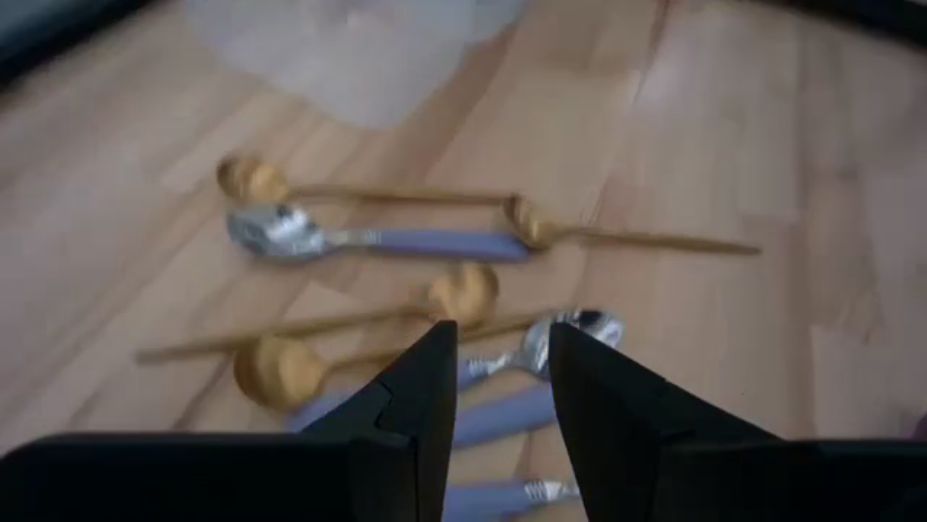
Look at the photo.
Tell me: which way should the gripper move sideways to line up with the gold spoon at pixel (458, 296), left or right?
Left.

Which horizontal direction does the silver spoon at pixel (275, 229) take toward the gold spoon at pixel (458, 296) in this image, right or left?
Right.

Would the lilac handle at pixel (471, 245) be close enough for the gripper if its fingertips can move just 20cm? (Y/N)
Y.

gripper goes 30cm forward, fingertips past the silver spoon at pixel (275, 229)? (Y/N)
Y.

